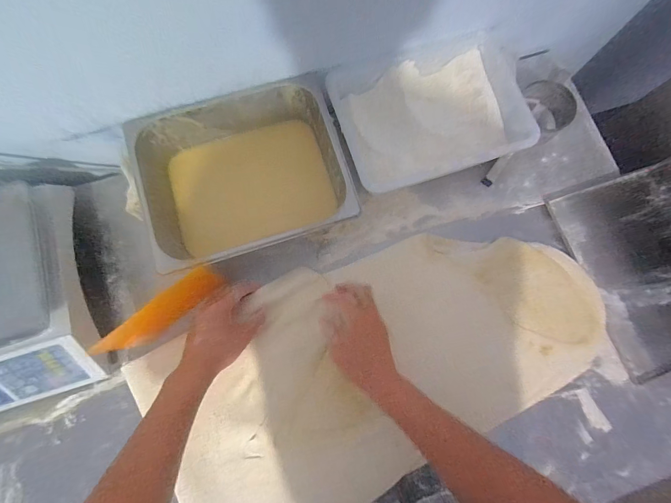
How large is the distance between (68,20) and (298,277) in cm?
47.9

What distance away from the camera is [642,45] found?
2.324 ft

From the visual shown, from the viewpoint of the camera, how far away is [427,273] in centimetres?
57.3

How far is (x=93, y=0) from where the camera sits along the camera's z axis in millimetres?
419

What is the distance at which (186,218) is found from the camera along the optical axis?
0.578 metres

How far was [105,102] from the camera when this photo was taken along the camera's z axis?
19.36 inches

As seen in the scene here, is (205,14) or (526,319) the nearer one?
(205,14)

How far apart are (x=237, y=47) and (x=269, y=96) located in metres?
0.085

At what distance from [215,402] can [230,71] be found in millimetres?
521

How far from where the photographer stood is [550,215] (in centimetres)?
59.6

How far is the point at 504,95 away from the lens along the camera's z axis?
1.881ft

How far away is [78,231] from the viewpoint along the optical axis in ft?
1.858

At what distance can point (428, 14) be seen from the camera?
58.6 centimetres

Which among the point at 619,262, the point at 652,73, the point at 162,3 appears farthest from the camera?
the point at 652,73

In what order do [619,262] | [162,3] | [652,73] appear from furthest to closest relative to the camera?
[652,73] > [619,262] > [162,3]

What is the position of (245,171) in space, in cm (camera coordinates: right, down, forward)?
(-17.2, -15.2, 60.3)

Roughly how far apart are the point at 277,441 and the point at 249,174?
0.462 meters

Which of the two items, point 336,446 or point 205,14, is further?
point 336,446

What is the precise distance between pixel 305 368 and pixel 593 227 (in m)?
0.584

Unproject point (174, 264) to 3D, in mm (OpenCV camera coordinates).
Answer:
(-246, 20, 484)

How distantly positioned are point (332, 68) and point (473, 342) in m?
0.539

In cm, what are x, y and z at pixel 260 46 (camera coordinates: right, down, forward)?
(-11.8, -32.1, 49.6)

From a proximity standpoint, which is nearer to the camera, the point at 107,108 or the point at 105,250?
the point at 107,108
